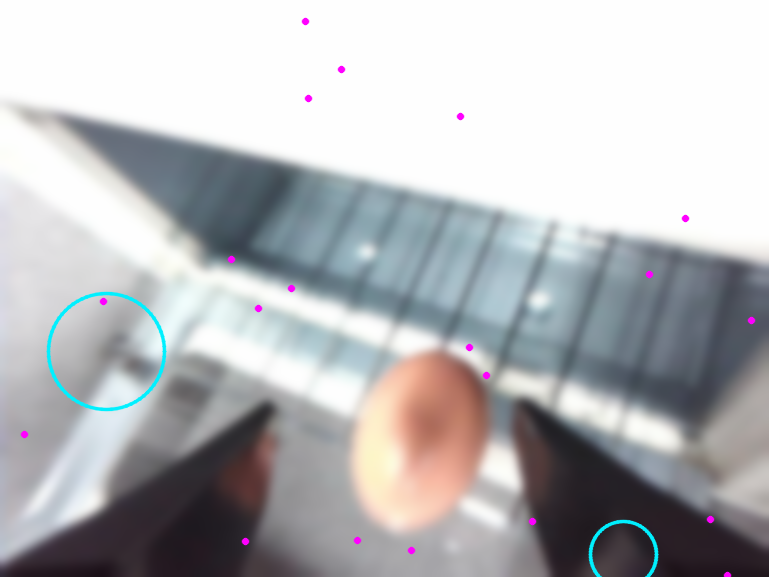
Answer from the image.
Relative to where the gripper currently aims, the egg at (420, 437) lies 7 millimetres right and 27 millimetres down.
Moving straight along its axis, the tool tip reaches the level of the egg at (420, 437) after 29 millimetres.
